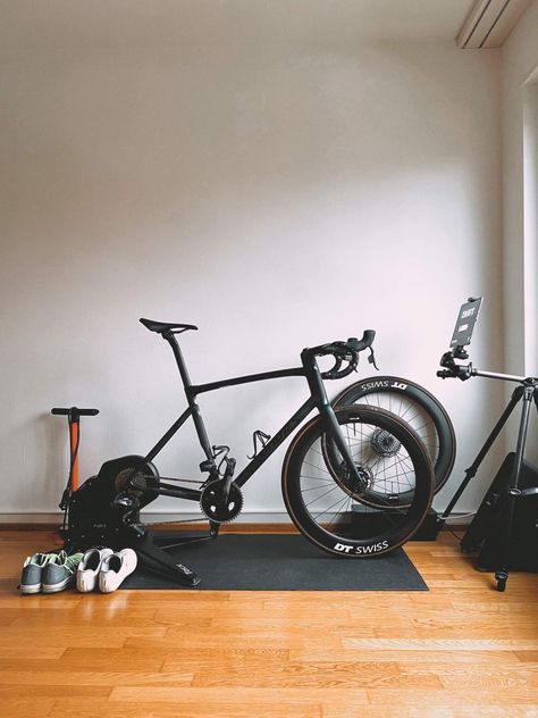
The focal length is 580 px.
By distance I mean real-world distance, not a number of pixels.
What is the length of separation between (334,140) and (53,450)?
2259mm

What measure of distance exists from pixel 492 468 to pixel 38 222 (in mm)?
2795

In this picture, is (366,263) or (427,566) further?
(366,263)

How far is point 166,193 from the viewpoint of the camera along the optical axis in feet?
10.4

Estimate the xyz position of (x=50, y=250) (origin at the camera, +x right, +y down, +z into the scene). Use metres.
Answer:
(-1.19, -0.59, 3.19)

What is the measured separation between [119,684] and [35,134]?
9.12ft

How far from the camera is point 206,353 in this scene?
3.14m

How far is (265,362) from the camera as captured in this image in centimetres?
314

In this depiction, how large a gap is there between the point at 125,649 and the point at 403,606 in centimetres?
101

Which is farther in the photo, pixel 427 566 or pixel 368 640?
pixel 427 566

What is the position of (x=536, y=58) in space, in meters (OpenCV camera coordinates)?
(1.22, -1.37, 2.67)

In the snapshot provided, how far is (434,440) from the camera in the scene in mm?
3072

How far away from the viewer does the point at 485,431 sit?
10.2 feet

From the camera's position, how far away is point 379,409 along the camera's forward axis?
2.65 metres

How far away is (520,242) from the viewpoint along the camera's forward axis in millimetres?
2887

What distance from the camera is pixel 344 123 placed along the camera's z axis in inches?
124

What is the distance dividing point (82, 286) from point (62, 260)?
0.58 ft

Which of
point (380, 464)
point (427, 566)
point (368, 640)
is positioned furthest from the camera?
point (380, 464)

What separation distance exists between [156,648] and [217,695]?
13.6 inches

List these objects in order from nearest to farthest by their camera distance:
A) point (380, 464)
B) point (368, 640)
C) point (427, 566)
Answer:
point (368, 640) < point (427, 566) < point (380, 464)

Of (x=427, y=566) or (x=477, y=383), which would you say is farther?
(x=477, y=383)

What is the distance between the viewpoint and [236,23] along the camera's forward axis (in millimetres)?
2947

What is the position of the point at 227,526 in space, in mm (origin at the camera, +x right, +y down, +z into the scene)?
(-225, 907, 3168)
